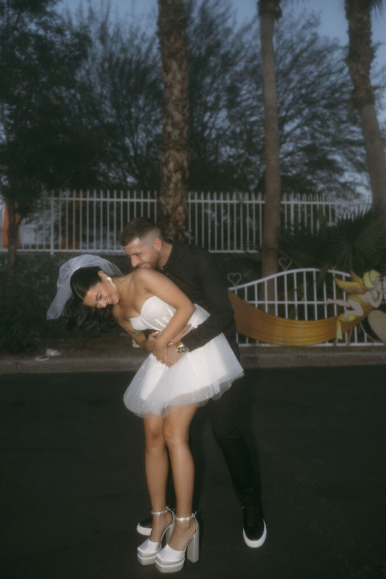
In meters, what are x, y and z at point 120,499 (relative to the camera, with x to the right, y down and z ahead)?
(-0.46, 1.33, 3.37)

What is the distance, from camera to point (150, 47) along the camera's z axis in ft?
58.4

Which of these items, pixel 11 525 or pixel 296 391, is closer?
pixel 11 525

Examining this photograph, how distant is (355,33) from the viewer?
12.4 m

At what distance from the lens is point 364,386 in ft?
22.4

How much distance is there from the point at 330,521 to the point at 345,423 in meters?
2.13

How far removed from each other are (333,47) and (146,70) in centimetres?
669

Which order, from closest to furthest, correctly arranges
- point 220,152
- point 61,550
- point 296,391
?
point 61,550 → point 296,391 → point 220,152

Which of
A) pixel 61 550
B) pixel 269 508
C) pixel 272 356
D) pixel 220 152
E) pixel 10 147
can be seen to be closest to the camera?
pixel 61 550

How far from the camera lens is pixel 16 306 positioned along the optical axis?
363 inches

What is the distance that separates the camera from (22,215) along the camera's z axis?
11.6 meters

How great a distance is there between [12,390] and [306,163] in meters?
14.5

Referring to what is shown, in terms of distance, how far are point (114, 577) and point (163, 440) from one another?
2.14 feet

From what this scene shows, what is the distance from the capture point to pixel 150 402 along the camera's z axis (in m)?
2.66

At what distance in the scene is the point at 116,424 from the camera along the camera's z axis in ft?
16.6

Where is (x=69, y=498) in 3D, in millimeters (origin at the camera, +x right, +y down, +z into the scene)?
(-792, 1334, 3387)

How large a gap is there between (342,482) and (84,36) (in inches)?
449

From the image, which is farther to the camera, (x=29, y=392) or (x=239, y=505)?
(x=29, y=392)

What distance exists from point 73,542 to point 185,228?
26.2ft

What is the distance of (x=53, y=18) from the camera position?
11205 millimetres

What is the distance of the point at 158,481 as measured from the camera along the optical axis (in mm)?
2670

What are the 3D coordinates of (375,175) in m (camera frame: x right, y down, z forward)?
(4.07, -2.54, 11.79)

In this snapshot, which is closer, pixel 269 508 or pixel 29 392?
pixel 269 508
